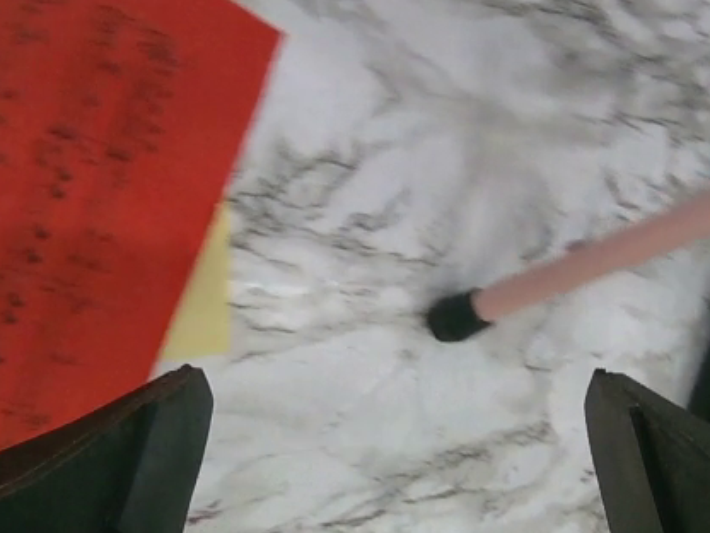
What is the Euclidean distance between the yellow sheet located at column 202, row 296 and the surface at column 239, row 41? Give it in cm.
Approximately 8.6 centimetres
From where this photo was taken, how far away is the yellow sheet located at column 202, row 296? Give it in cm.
Approximately 24.1 centimetres
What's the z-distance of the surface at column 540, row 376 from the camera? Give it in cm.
Approximately 32.3 centimetres
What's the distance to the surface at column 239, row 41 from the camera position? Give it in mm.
Approximately 221 millimetres
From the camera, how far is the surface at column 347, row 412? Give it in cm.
Approximately 28.1 centimetres
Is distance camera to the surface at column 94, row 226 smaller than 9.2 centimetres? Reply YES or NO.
NO
